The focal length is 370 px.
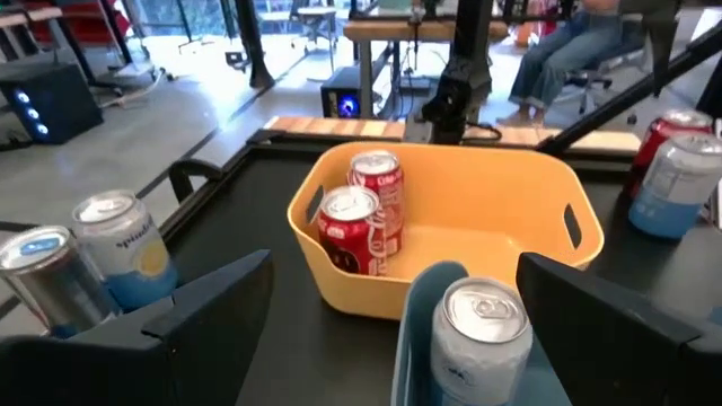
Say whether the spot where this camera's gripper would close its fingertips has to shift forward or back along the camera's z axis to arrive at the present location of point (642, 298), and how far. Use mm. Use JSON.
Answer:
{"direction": "back", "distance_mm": 34}

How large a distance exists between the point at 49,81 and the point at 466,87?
3364mm

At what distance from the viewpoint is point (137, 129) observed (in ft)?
9.814

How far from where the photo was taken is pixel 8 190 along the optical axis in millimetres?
2291

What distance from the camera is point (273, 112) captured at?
125.24 inches

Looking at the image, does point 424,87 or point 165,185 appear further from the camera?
point 424,87

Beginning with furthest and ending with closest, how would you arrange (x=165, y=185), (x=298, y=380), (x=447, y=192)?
(x=165, y=185)
(x=447, y=192)
(x=298, y=380)

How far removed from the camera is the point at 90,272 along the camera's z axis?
1.067 ft

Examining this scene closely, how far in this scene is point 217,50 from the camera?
4705mm

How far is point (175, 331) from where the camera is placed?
0.061m

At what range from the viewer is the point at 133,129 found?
2993 millimetres

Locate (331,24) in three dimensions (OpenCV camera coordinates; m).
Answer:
(-0.394, -2.148, 4.280)

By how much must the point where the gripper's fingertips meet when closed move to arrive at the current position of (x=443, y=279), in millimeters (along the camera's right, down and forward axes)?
(51, 36, 170)

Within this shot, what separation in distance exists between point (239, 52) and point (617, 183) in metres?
4.488

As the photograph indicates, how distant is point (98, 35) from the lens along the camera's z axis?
3733 millimetres

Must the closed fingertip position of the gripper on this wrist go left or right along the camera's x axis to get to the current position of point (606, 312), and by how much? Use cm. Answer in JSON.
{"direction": "right", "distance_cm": 3.8}

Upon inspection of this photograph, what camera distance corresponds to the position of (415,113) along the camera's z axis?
30.39 inches

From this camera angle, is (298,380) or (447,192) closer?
(298,380)

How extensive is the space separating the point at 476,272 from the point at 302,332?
0.207m

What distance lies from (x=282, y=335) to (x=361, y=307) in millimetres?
88

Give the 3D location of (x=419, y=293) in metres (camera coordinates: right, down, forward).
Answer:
(0.039, 0.063, 0.265)

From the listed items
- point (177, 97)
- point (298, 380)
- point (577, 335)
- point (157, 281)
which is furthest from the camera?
point (177, 97)

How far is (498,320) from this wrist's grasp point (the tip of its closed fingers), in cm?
15.1

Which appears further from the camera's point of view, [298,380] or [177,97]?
[177,97]

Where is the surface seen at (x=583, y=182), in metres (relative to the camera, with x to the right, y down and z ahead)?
(0.350, -0.039, 0.579)

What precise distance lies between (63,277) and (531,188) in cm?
46.6

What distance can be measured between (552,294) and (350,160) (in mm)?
366
